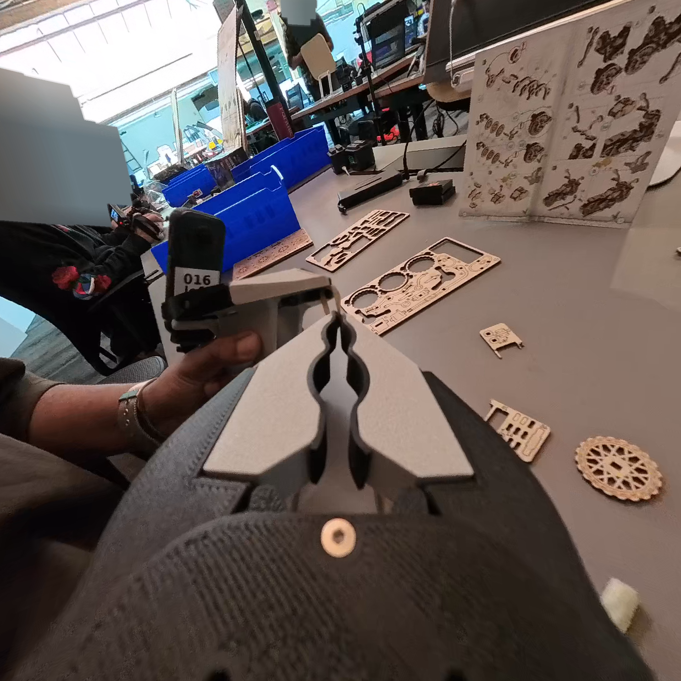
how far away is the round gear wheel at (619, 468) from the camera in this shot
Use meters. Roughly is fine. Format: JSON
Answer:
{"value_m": 0.16}
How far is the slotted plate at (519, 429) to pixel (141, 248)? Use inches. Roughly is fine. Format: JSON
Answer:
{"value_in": 50}
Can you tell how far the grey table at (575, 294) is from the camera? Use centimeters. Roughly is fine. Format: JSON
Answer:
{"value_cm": 24}
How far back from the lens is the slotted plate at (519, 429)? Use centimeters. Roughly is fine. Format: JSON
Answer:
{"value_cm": 19}
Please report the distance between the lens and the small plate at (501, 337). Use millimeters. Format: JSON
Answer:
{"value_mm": 237}
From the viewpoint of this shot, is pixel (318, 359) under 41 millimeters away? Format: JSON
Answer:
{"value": false}
